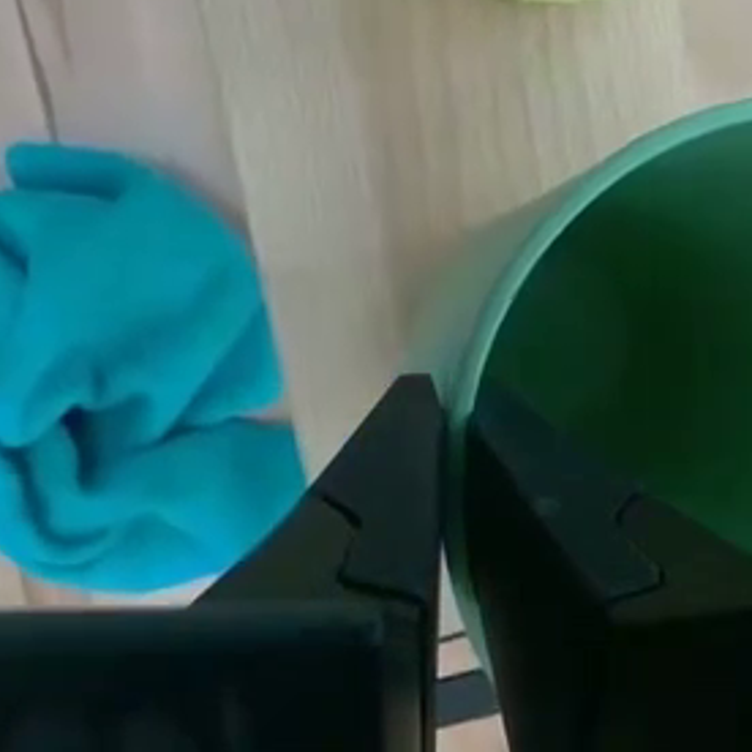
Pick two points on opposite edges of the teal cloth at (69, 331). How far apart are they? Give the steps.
Physical size ≈ 17.1 cm
Endpoints: (26, 146), (130, 589)
Size in pixels = √((130 - 26)² + (589 - 146)²) = 455 px
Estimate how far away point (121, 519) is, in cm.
31.2
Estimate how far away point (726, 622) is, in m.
0.05
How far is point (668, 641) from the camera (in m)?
0.05
